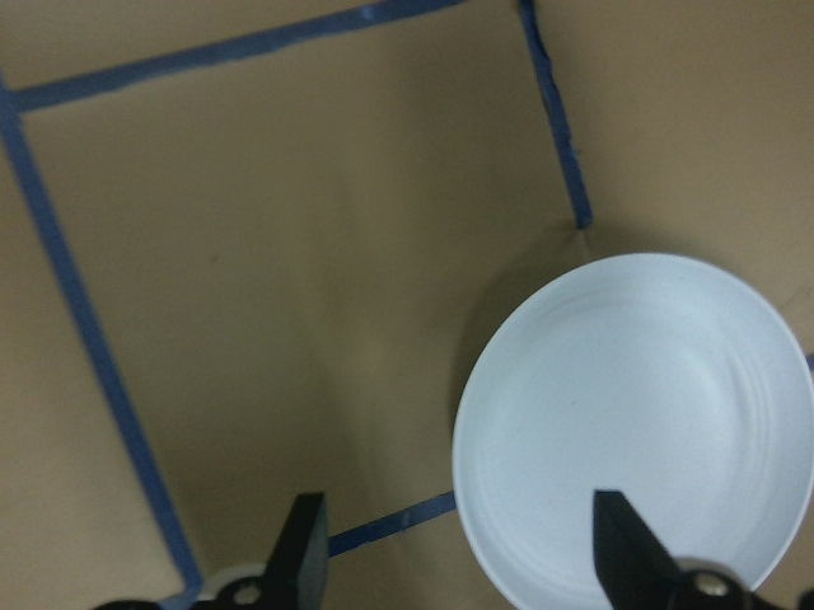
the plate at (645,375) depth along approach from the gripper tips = 6.1in
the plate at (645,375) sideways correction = Right by 4.4in
